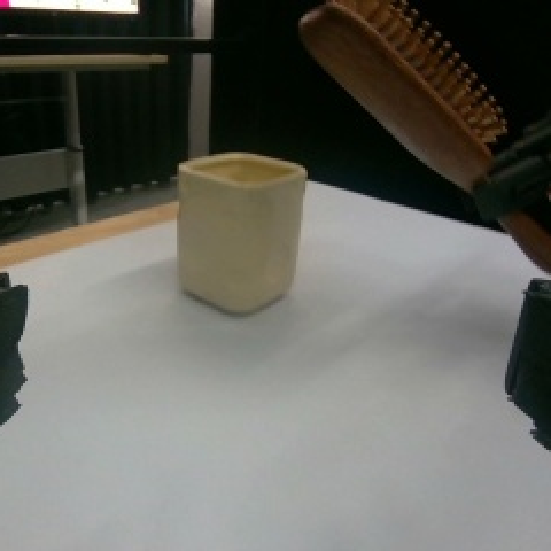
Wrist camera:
If an object at the centre and the hairbrush were listed from right to left, would the hairbrush be listed after or before the centre object?
Answer: Before.
Seen from behind a backlit sign showing this photo, does the cup appear to the right or left of the hairbrush?
Answer: Right.
If the image were displayed upside down on a monitor, which of the cup or the hairbrush would a viewer see further down the screen?
Answer: The hairbrush.
